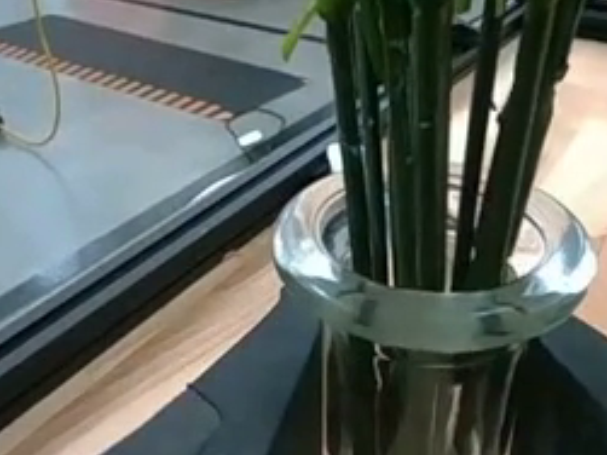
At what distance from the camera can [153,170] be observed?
89.18 inches

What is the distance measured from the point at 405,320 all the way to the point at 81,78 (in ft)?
9.74

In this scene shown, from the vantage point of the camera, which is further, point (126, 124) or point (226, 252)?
point (126, 124)

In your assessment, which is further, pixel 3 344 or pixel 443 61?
pixel 3 344

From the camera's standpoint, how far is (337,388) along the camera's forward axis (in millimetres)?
92

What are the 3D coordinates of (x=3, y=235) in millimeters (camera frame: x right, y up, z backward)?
(-735, -19, -1966)

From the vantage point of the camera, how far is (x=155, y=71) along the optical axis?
2959mm

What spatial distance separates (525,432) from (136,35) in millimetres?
3387

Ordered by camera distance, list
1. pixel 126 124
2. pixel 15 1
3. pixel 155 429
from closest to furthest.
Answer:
pixel 155 429 → pixel 126 124 → pixel 15 1

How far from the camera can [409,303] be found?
82mm

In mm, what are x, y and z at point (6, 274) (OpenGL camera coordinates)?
(-675, -105, -1824)

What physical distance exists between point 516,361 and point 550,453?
0.01 metres

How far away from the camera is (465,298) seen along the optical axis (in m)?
0.08

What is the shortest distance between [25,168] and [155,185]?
0.40 metres

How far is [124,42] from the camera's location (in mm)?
3228

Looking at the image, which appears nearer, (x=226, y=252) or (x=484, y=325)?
(x=484, y=325)

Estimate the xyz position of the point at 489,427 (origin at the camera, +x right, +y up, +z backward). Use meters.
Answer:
(0.022, -0.023, -0.092)

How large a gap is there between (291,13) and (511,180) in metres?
3.64

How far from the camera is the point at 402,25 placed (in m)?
0.07

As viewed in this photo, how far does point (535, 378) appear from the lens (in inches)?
3.32

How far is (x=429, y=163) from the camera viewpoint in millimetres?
79

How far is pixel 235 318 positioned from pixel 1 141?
7.611 feet

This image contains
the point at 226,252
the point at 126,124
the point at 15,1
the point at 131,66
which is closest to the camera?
the point at 226,252
